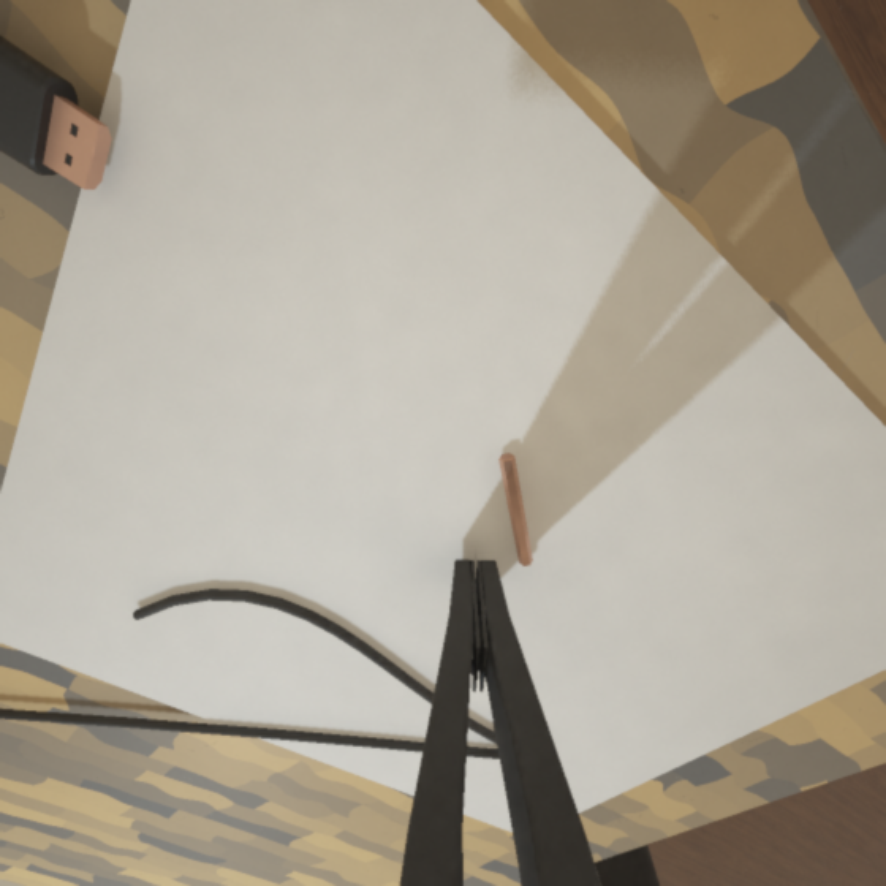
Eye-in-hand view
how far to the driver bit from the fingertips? 35 mm.
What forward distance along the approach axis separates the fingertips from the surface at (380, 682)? 7 mm.
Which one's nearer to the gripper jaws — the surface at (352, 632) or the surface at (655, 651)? The surface at (352, 632).
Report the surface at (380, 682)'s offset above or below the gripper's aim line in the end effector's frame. Down: 71 mm.
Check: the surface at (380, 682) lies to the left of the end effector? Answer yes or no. Yes.
